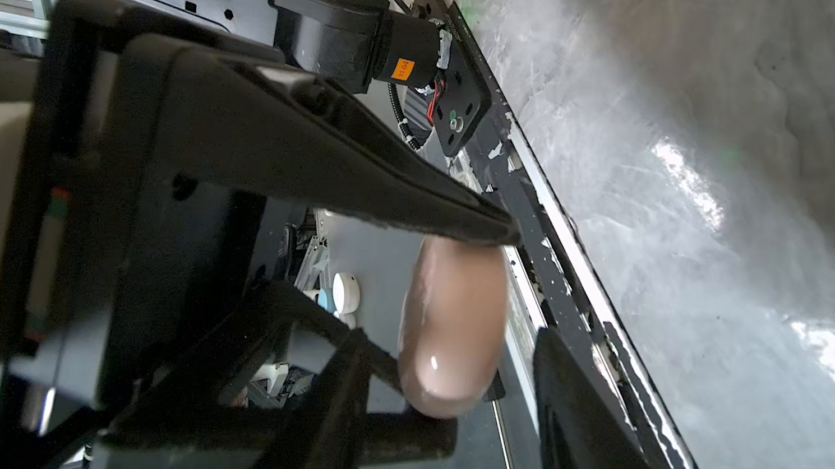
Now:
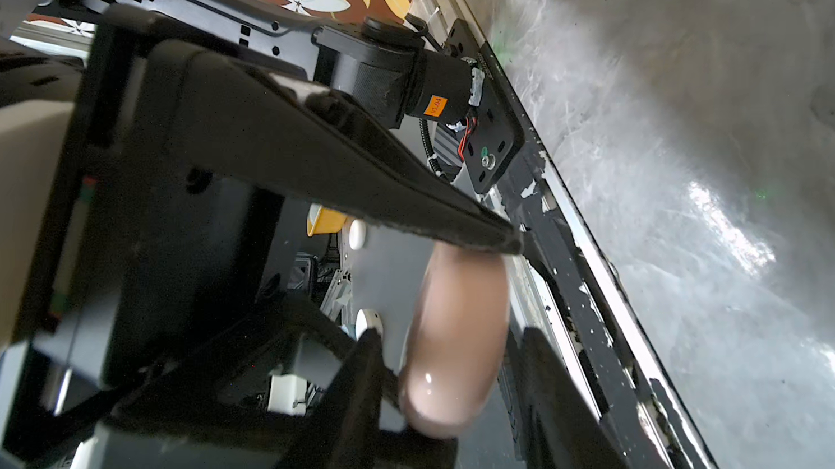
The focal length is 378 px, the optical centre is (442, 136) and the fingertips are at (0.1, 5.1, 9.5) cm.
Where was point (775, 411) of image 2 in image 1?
[710, 343]
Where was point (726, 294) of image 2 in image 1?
[672, 242]
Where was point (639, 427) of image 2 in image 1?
[593, 365]
